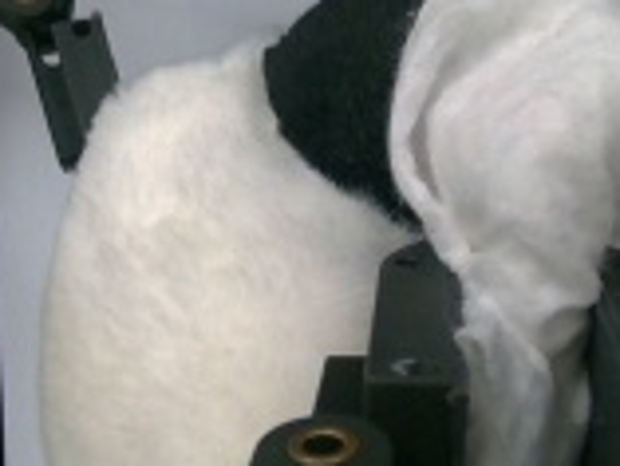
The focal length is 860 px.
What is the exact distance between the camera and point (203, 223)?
0.117 meters

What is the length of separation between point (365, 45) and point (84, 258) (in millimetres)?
50

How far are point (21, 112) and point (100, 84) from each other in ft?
0.741

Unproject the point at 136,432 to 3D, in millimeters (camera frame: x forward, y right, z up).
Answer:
(119, -23, -27)

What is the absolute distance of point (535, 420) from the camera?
0.082 m

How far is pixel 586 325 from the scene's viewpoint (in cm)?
8.7

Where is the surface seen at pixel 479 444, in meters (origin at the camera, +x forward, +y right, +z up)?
(0.081, 0.017, -0.020)

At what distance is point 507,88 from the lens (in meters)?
0.089

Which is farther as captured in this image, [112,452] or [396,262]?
[112,452]

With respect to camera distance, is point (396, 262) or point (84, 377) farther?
point (84, 377)

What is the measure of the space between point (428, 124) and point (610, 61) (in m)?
0.020

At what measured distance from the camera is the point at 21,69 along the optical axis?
0.384m

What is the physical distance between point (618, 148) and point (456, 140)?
0.056 ft

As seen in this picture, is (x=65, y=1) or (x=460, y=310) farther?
(x=65, y=1)

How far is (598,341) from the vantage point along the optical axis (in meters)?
0.083

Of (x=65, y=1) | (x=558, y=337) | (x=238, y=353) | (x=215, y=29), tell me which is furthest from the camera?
(x=215, y=29)

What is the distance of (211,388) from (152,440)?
13mm

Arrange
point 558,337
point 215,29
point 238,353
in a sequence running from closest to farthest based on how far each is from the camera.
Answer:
point 558,337 < point 238,353 < point 215,29

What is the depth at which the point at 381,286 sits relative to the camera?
0.092 m

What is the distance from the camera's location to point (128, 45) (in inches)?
15.03

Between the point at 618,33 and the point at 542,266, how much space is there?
26mm

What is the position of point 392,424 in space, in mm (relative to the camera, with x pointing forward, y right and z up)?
(74, 7, -17)

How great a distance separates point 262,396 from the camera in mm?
107
